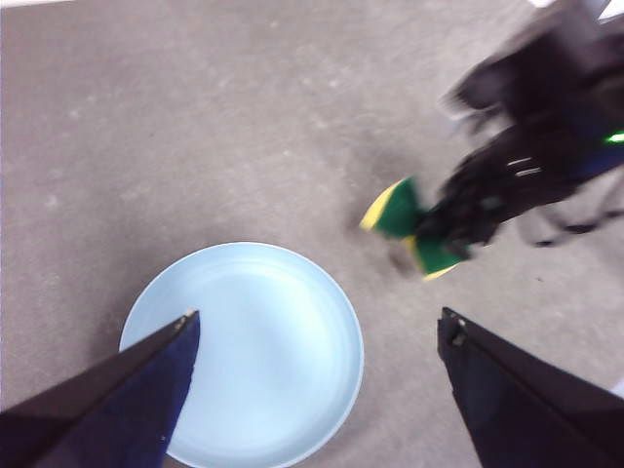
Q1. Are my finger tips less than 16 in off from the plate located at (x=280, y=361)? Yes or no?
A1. yes

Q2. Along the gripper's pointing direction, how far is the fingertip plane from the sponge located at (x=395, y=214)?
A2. 33 cm along the approach axis.

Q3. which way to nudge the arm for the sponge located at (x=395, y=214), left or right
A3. Right, that's it.

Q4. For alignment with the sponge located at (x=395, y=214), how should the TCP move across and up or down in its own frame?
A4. Move the gripper 8 cm to the right and 7 cm down.

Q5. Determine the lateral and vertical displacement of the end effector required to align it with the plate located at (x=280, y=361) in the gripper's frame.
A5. To center the plate located at (x=280, y=361) on the tool axis, the gripper moves 3 cm to the left and 17 cm down.

